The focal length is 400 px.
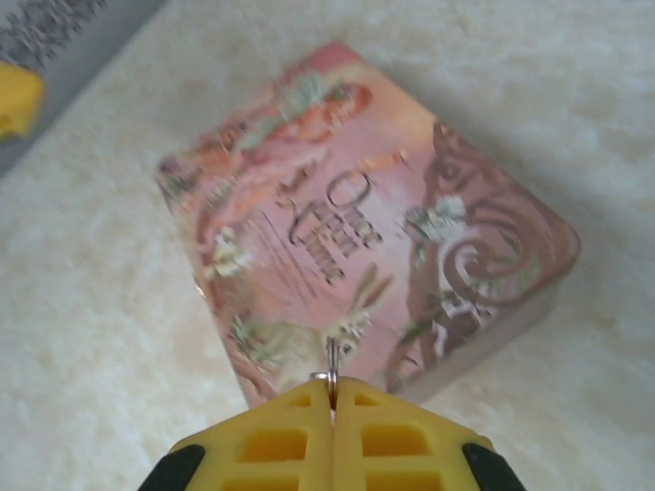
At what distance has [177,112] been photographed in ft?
1.636

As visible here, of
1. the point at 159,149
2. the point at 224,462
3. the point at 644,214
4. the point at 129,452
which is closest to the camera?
the point at 224,462

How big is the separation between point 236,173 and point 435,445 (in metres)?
0.248

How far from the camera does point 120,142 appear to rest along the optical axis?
0.513 meters

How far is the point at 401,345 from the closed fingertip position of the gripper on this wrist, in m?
0.102

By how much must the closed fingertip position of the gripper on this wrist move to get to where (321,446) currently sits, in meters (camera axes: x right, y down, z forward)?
(-0.002, -0.004, -0.030)

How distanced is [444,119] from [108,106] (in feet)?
1.558

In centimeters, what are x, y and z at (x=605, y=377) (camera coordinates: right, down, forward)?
(15.8, 7.3, 22.6)

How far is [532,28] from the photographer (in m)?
0.360

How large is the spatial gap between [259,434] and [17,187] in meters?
0.651

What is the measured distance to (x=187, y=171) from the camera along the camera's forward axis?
30.1 cm

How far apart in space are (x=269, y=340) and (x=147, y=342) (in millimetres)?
189

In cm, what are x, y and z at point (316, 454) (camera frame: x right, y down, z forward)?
(-0.2, 3.1, 6.1)

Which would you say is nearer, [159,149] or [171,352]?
[171,352]

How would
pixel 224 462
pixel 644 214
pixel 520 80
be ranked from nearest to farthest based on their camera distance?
pixel 224 462, pixel 644 214, pixel 520 80

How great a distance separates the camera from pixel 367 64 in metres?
0.285

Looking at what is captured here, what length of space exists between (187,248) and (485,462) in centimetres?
24.0

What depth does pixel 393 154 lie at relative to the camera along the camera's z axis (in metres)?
0.242

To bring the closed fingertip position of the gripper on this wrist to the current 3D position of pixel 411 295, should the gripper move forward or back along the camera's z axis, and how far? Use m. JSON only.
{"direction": "forward", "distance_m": 0.105}

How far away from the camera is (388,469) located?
2.31 inches

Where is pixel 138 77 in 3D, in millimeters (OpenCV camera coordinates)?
(-273, -249, 575)

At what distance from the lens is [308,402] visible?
8.0 cm

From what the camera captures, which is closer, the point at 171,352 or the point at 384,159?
the point at 384,159

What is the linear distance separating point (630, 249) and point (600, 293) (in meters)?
0.036

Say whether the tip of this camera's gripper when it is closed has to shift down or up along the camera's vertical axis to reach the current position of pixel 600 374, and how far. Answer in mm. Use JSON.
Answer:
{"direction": "down", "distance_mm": 36}

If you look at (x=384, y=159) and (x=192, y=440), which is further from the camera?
(x=384, y=159)

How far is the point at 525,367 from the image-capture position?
243mm
